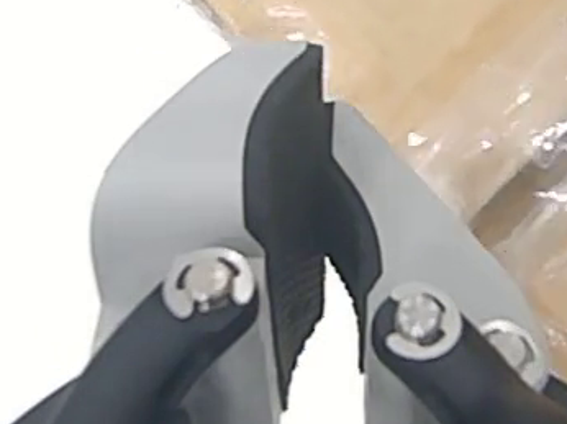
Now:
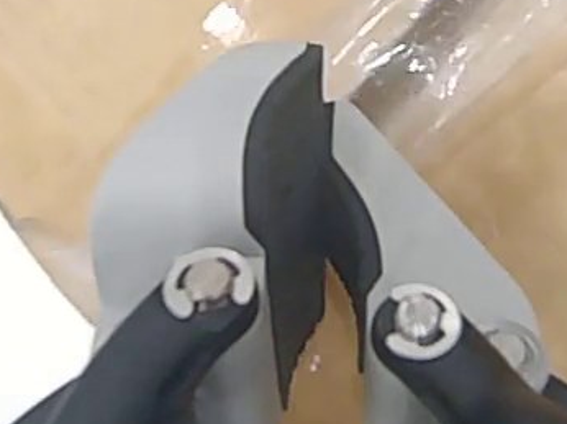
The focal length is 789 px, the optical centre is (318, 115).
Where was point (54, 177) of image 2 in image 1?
[375, 103]
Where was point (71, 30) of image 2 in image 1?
out of view
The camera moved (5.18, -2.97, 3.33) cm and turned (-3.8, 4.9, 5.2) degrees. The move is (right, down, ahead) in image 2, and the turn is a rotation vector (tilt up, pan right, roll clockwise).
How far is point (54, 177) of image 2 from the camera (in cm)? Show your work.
Same point in image 1: (375, 103)
Lens distortion: small
With the camera's turn undone = (375, 103) rotated by (3.8, -4.9, -5.2) degrees = (304, 49)
Parallax in x = 304 − 54 = 250 px
Pixels from centre = 304 − 318 = -14 px
Depth = (focal length × move right − pixels from centre × move ahead) / parallax = (789 × 5.18 − (-14) × 3.33) / 250 = (4087.02 − (-46.62)) / 250 = 4133.64 / 250 = 16.5 cm
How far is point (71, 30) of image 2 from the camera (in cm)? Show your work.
Same point in image 1: out of view, so can't triangulate
Depth ≈ 17.3 cm
